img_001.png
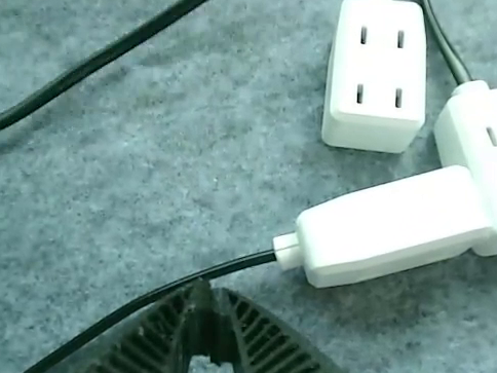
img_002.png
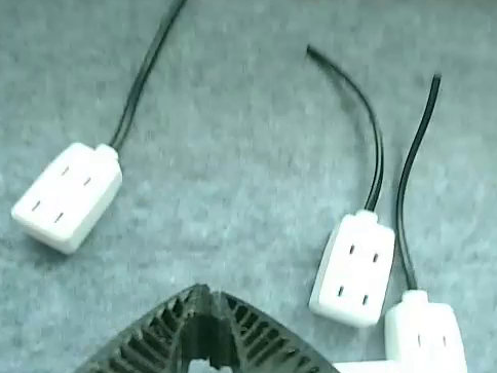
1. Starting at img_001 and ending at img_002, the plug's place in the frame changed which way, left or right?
left
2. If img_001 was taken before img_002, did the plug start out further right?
yes
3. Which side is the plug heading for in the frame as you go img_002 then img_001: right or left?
right
